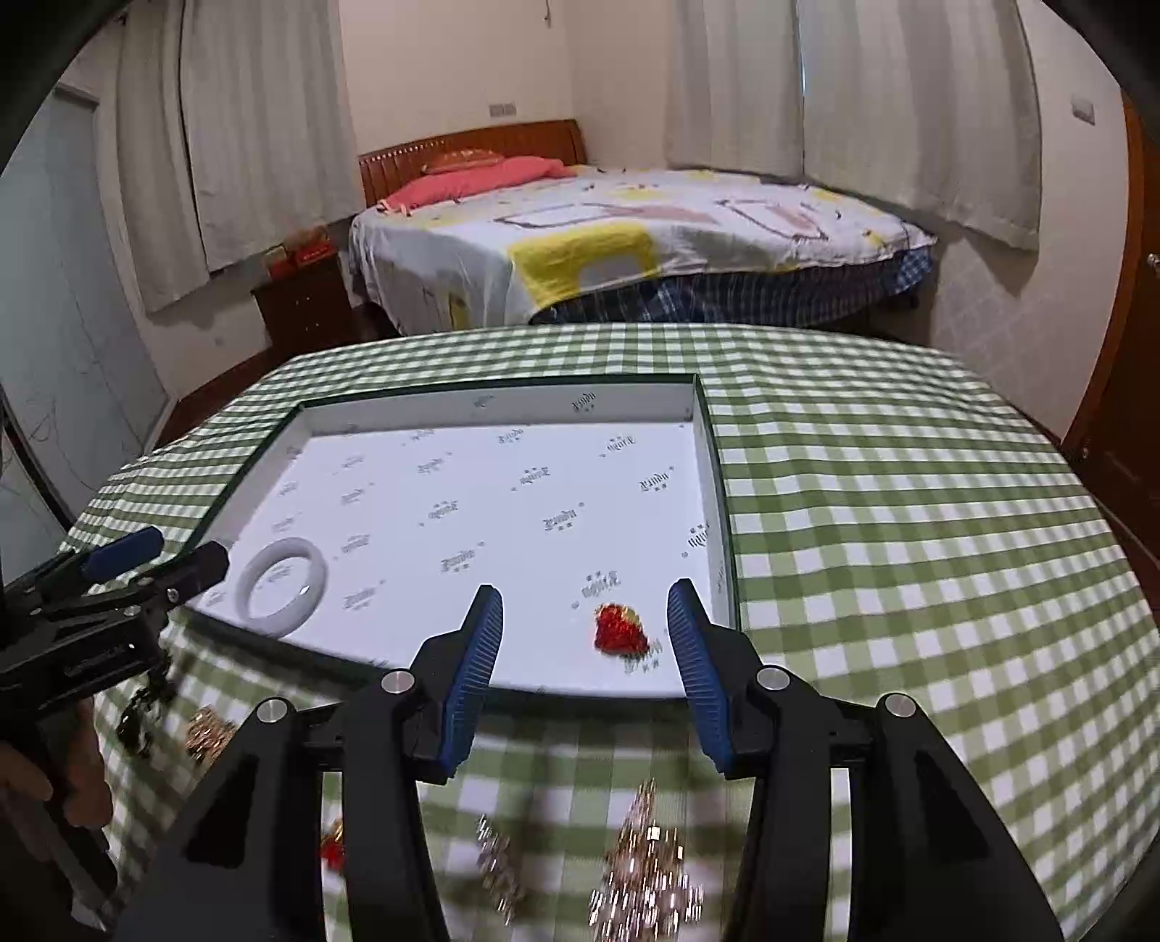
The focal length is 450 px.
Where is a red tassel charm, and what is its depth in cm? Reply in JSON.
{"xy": [622, 635], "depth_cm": 17.5}
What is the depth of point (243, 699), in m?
0.162
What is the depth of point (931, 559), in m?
0.190
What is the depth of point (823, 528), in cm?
21.7
